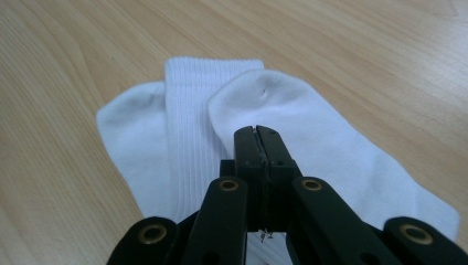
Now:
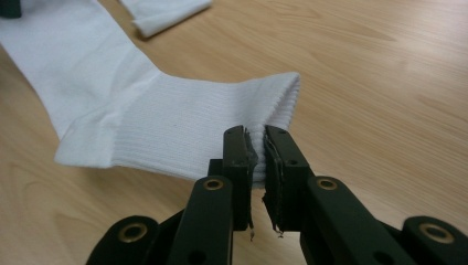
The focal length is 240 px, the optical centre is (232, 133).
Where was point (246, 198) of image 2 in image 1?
on the gripper
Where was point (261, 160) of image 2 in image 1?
moved
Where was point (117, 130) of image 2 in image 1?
moved
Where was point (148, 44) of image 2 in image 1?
out of view
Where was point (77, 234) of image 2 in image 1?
out of view
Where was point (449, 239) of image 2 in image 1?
on the gripper
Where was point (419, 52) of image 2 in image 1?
out of view
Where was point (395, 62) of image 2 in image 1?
out of view
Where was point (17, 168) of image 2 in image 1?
out of view
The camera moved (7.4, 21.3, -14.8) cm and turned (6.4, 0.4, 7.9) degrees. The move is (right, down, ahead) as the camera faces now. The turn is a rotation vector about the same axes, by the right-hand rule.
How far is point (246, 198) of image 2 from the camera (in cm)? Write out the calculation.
In image 1: it moves with the camera, so can't triangulate
Depth by eye ≈ 7.5 cm
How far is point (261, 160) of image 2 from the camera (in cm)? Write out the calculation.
In image 1: it moved, so can't triangulate
Depth by eye ≈ 9.2 cm
